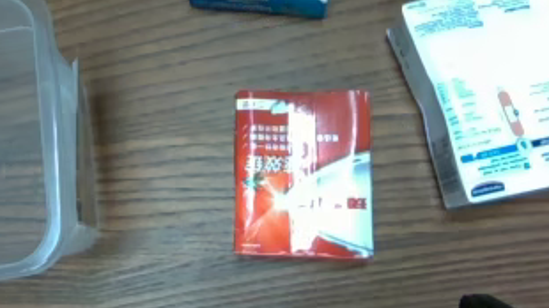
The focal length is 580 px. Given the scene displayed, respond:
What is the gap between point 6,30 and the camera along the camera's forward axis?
277 millimetres

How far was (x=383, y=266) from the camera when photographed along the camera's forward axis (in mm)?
329

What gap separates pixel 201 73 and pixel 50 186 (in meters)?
0.135

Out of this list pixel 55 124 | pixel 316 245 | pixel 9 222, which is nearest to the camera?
pixel 55 124

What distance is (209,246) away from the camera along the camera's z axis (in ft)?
1.077

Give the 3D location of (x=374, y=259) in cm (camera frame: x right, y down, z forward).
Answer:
(5.2, 5.7, 33.0)

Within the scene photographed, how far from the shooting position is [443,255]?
1.088ft

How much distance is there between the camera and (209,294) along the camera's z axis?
324 millimetres

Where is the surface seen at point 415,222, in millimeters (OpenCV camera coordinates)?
(74, 36, 334)

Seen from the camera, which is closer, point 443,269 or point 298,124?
point 298,124

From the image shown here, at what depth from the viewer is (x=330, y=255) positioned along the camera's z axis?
0.981 feet

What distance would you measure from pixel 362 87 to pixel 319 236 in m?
0.096

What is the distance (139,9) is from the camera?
35.1cm

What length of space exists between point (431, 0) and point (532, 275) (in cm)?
15.3

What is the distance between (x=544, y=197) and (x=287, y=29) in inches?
6.56

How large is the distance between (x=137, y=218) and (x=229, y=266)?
0.059 metres

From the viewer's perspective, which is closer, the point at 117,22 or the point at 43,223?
the point at 43,223

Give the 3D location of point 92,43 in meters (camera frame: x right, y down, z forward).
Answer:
(-0.114, -0.070, 0.346)

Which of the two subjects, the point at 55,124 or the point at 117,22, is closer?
the point at 55,124

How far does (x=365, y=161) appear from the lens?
1.005 ft

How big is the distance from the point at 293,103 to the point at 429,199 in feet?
0.305

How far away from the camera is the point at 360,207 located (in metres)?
0.302

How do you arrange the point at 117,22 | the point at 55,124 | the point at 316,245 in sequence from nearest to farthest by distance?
the point at 55,124 → the point at 316,245 → the point at 117,22
